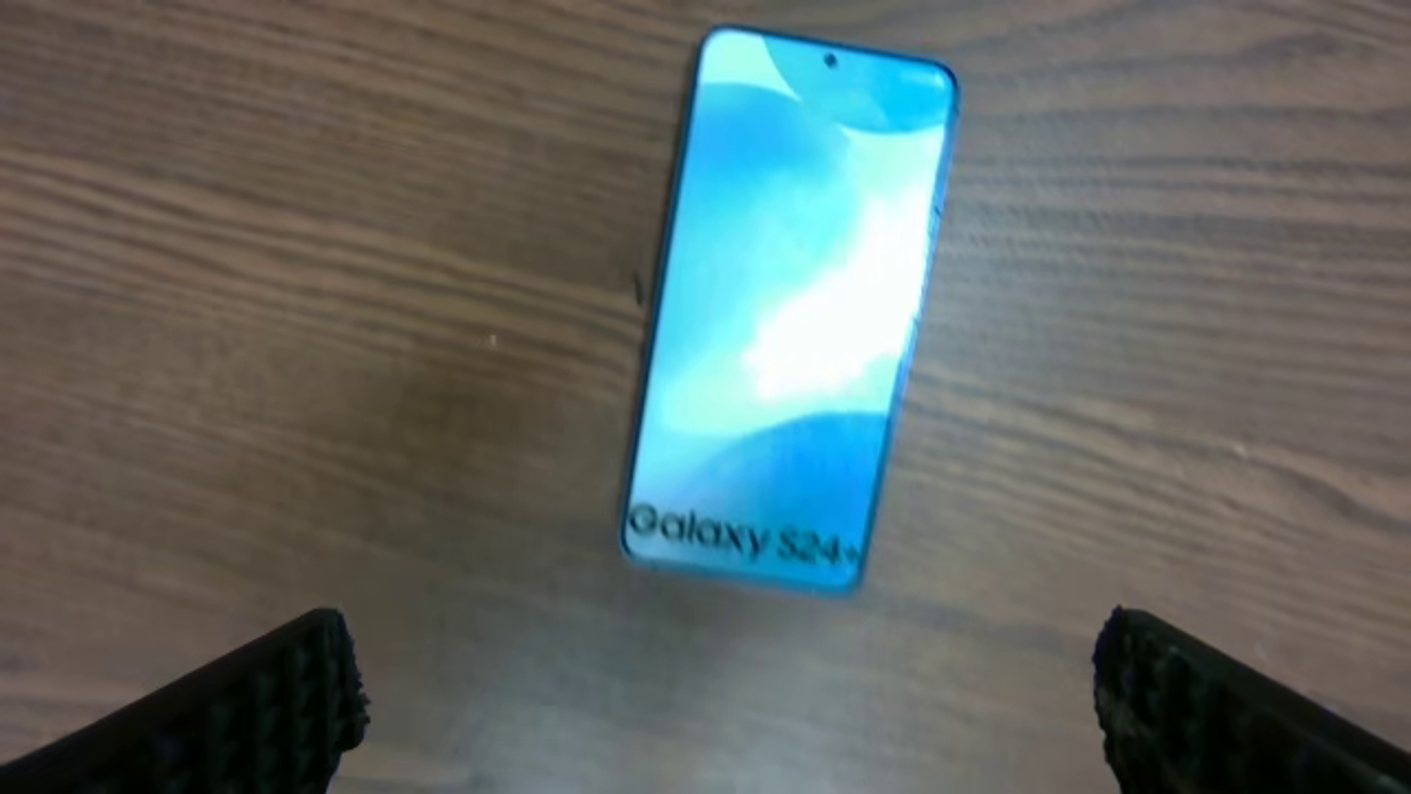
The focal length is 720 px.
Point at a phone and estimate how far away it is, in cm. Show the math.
Position in the image: (821, 120)
Opposite edges: (657, 289), (913, 332)
Size in the image = √((913 - 657)² + (332 - 289)²) = 260 px
Actual size ≈ 7.5 cm
Depth = focal length × actual size / size in the image = 720 × 7.5 / 260 = 20.8 cm
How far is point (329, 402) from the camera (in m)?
0.220
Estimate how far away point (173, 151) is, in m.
0.212
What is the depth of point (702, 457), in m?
0.212
